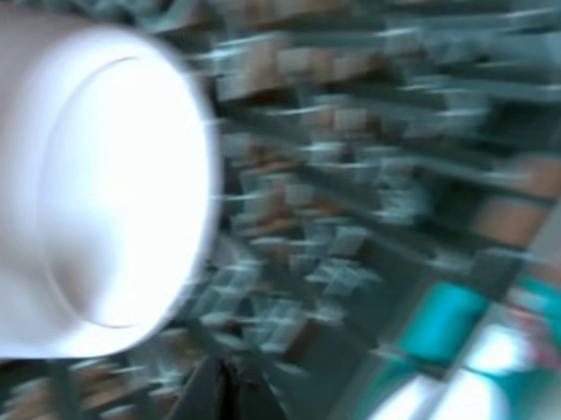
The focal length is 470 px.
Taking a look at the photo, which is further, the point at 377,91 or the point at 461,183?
the point at 461,183

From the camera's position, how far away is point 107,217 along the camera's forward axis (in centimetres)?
13.2

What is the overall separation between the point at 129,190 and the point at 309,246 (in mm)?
176

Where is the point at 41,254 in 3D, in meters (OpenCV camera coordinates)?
(-0.061, 0.011, 0.115)

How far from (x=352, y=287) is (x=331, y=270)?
0.025 meters

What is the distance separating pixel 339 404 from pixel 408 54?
0.221m

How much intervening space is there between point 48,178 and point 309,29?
187mm

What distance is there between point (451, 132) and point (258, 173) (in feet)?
0.471

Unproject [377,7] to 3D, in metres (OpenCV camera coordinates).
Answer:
(0.055, -0.116, 0.278)

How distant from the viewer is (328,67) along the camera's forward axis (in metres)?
0.275

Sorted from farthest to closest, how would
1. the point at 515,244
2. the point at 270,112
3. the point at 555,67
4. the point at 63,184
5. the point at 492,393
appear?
the point at 492,393, the point at 555,67, the point at 515,244, the point at 270,112, the point at 63,184

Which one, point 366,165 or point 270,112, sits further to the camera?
point 366,165

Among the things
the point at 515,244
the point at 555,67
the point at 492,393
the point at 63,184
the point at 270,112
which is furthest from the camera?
the point at 492,393

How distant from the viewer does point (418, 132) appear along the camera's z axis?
1.044 ft

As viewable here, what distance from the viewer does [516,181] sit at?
299 mm

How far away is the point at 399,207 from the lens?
12.86 inches

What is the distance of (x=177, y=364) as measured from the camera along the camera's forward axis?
0.886 feet

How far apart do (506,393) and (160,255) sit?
45.2 centimetres

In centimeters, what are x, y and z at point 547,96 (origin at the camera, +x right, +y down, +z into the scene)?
(16.5, -7.1, 31.0)

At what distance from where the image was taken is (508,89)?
1.043 ft

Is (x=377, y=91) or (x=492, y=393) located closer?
(x=377, y=91)

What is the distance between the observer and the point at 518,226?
11.26 inches

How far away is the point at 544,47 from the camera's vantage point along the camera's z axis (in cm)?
30.4
